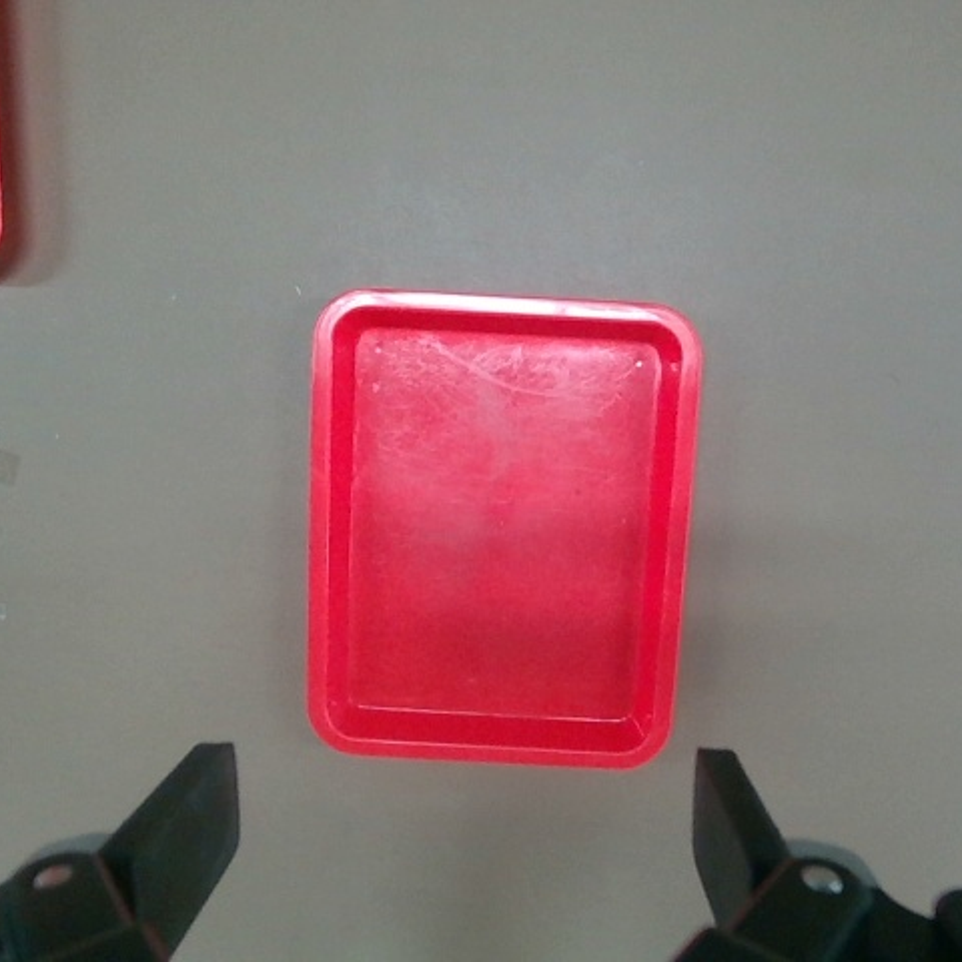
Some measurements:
I'm about to grab the red tray at x=329, y=524. How wide is it? (in millimeters) Tell me briefly.
About 267 mm, judging by the image.
What depth would a depth sensor at the camera report for the red tray at x=329, y=524? (in millimeters) Tell me briefly.
Depth: 545 mm.
